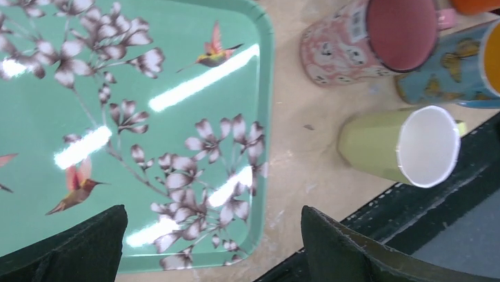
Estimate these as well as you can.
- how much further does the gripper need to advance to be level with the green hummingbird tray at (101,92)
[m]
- 0.179 m along the approach axis.
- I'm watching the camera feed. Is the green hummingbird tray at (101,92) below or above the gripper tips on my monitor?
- The green hummingbird tray at (101,92) appears above the gripper tips in the photo.
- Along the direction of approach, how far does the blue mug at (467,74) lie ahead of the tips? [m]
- 0.203 m more.
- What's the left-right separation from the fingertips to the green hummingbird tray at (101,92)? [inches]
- Estimate: 4.9 in left.
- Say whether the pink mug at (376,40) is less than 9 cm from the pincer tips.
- no
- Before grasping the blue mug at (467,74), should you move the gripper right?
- yes
